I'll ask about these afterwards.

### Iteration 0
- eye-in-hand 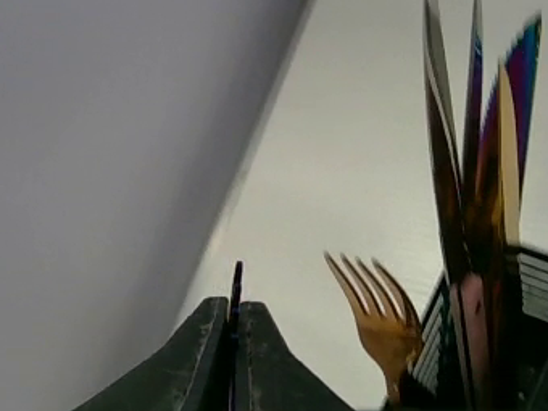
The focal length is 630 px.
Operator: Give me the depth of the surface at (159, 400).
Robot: about 3.3 inches
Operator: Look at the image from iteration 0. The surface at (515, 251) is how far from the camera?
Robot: about 9.4 inches

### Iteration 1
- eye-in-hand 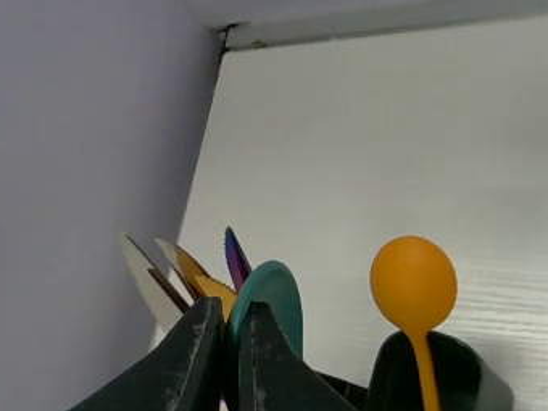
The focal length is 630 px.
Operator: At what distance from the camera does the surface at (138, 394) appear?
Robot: about 3.4 inches
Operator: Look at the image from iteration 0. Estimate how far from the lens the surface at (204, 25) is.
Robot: about 17.1 inches
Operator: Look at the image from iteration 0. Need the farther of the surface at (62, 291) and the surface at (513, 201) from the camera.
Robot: the surface at (62, 291)
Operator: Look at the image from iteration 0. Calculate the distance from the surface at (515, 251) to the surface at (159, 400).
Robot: about 7.4 inches
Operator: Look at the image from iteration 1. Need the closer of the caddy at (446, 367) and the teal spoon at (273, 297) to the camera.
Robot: the teal spoon
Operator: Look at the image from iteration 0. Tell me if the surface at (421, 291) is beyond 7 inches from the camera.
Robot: yes
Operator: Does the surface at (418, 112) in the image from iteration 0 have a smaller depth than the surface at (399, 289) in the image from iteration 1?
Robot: no
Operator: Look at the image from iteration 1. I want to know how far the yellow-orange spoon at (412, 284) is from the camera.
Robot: about 11.1 inches
